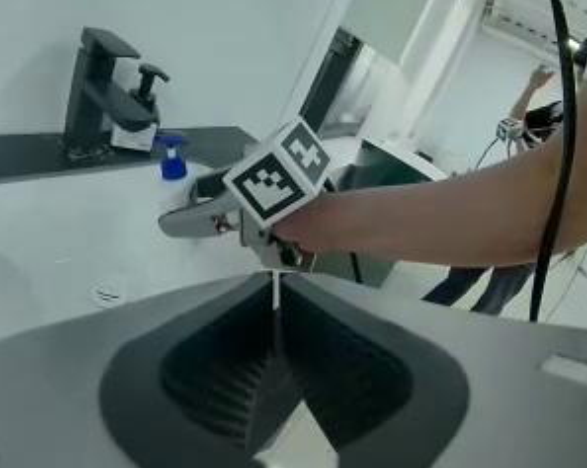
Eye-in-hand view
Input: Report the point-to-point distance between the spot at [410, 97] and the spot at [419, 22]. Measure in metres.
Output: 0.588
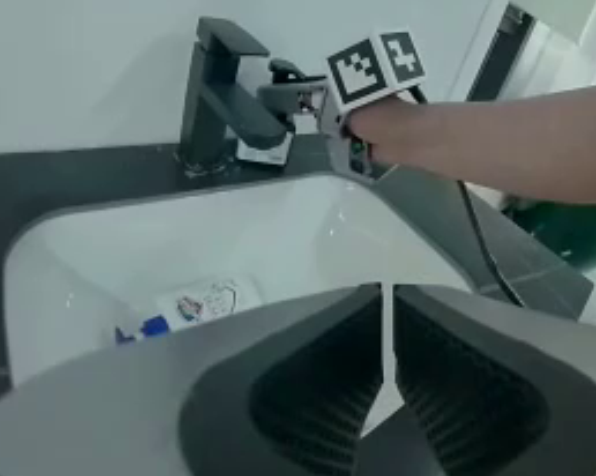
Input: Report the point-to-point distance between the spot at [296, 276] and the spot at [421, 225]. Measure in metres.
Output: 0.189
